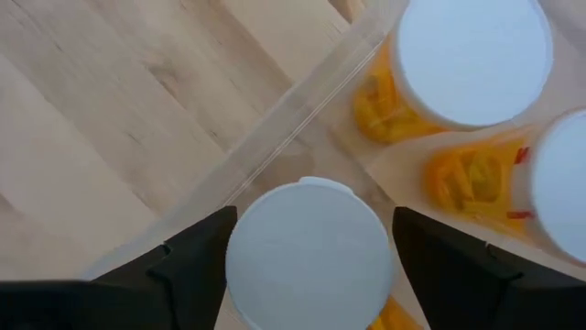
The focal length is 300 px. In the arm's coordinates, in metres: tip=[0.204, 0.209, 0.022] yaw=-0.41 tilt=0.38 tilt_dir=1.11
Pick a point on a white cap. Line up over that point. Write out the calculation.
White cap: pixel (307, 252)
Going straight down, the gripper lands at: (318, 217)
Offset right in the picture ~ -0.006 m
Offset up in the picture ~ -0.005 m
Picture right, in the arm's axes = (cos(yaw), sin(yaw)) = (cos(-0.41), sin(-0.41)) = (0.917, -0.399)
Picture up, in the arm's axes = (-sin(yaw), cos(yaw)) = (0.399, 0.917)
Move = offset right * picture right + offset up * picture up = -0.006 * (0.917, -0.399) + (-0.005) * (0.399, 0.917) = (-0.007, -0.002) m
Goal = tip + move = (0.204, 0.209) + (-0.007, -0.002) = (0.197, 0.207) m
Distance to move = sqrt((-0.007)**2 + (-0.002)**2) = 0.007 m
Already lined up (within 0.02 m)? 0.007 < 0.02, so yes
